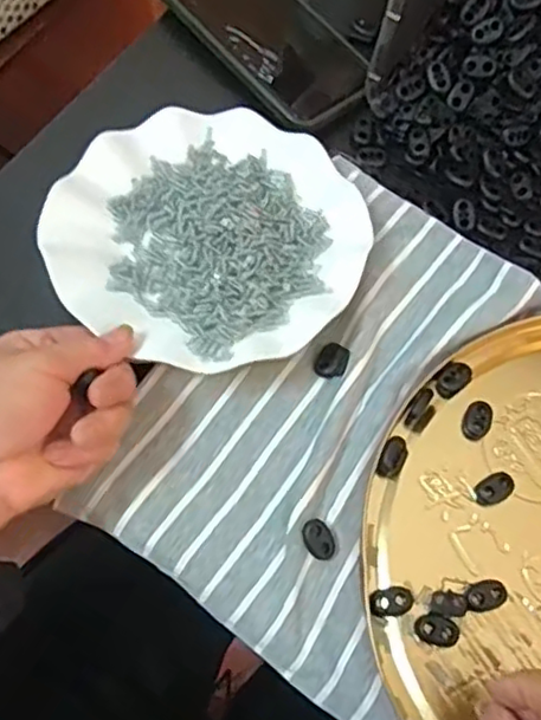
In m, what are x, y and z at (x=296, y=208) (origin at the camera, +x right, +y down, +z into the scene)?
(0.016, -0.093, 0.453)

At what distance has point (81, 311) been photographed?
0.41m

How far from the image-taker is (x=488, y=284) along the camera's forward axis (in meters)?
0.44

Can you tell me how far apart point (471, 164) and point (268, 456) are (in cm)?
23.0

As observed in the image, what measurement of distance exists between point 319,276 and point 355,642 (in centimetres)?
20.4

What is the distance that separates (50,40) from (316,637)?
732mm

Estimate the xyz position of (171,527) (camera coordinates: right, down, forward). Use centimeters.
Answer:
(-5.4, 9.2, 39.2)

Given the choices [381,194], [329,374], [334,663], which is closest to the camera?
[334,663]

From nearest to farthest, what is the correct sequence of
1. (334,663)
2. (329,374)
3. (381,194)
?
(334,663)
(329,374)
(381,194)

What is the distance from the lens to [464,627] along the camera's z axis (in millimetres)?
375

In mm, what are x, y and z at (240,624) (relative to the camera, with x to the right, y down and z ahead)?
(-15, 141, 379)

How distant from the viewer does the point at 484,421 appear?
414 mm

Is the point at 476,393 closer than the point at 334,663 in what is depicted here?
No

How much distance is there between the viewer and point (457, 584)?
381 mm

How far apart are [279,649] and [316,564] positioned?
1.87 inches

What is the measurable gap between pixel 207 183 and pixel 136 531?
0.21 metres

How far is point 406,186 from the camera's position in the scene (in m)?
0.48

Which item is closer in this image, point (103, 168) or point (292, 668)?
point (292, 668)

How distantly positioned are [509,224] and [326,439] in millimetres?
190

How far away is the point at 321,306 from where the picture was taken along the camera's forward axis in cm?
41.7

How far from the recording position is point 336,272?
1.410 feet

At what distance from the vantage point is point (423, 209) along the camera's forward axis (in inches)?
18.36
